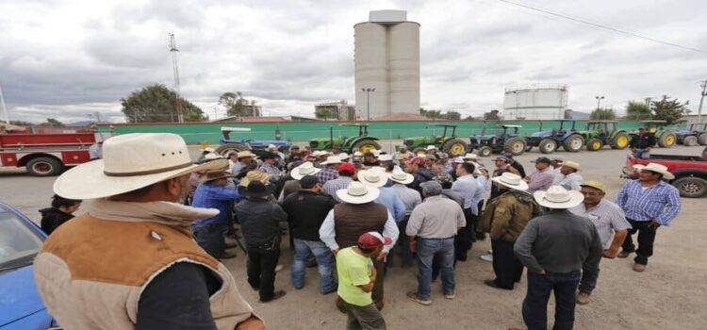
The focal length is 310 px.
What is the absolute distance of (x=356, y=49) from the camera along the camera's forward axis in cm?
5441

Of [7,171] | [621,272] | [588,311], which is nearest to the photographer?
[588,311]

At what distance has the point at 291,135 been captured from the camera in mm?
27594

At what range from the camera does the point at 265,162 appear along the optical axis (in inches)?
259

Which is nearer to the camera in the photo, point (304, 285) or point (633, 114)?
point (304, 285)

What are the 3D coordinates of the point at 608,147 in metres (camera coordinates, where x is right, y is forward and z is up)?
(17.32, 21.11, 1.18)

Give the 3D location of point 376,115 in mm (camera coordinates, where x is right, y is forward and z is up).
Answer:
(3922, 52781, 8404)

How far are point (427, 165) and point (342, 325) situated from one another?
14.5ft

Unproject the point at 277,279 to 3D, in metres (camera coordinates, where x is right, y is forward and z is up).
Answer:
(-1.09, 4.46, -1.64)

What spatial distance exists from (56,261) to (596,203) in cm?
480

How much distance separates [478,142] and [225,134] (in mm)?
12860

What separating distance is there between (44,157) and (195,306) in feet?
52.4

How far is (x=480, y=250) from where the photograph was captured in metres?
5.36

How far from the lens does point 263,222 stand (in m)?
3.64

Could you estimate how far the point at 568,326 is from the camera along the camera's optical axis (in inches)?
119

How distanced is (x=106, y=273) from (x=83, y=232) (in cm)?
19

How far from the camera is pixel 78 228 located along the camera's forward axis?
1.05 m

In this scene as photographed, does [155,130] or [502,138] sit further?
[155,130]

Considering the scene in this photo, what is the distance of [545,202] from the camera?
2.98 m

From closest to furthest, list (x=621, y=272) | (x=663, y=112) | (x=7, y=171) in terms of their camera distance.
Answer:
(x=621, y=272)
(x=7, y=171)
(x=663, y=112)

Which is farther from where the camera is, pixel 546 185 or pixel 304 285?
pixel 546 185

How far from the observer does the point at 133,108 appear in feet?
146

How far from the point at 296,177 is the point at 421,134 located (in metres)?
26.9
